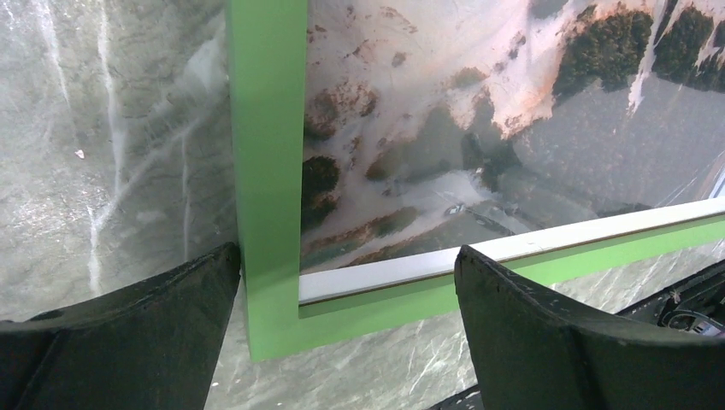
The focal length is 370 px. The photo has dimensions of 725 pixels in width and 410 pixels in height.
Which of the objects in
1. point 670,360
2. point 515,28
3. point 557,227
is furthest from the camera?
point 557,227

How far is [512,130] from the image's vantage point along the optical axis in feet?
0.56

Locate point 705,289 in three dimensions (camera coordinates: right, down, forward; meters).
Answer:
(0.366, 0.087, 0.388)

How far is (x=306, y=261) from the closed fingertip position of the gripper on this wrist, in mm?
19

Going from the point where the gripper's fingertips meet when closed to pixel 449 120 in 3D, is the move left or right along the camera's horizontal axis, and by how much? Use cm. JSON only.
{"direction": "right", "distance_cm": 4.3}

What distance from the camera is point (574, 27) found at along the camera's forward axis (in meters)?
0.16

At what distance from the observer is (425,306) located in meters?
0.19

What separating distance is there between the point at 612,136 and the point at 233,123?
199mm

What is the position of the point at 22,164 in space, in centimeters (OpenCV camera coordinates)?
(-10.2, -1.3, 11.0)

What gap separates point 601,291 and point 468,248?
24.6cm

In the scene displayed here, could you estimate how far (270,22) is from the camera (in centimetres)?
10.5

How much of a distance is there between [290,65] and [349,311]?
10.9cm

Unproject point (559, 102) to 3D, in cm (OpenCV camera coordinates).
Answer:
(9.4, -5.0, 17.4)

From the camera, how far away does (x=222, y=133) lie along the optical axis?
0.423 feet

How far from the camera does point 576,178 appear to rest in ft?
0.68

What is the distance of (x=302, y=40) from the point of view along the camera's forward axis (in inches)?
4.30

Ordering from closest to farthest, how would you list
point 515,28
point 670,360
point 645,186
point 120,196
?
point 670,360 → point 120,196 → point 515,28 → point 645,186

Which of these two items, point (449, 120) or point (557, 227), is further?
point (557, 227)

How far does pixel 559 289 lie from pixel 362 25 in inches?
9.85

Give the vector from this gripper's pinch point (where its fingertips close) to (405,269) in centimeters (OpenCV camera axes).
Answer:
(2.8, 1.3, 3.2)

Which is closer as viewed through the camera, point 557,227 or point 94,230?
point 94,230

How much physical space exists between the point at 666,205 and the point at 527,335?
25.6 cm

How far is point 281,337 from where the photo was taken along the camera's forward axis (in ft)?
0.52

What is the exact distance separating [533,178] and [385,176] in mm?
88

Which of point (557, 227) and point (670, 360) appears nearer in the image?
point (670, 360)

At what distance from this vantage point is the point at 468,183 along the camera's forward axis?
0.572 feet

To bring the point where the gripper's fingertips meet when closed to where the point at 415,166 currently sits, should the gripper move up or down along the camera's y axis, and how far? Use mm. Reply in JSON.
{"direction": "up", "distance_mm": 35}
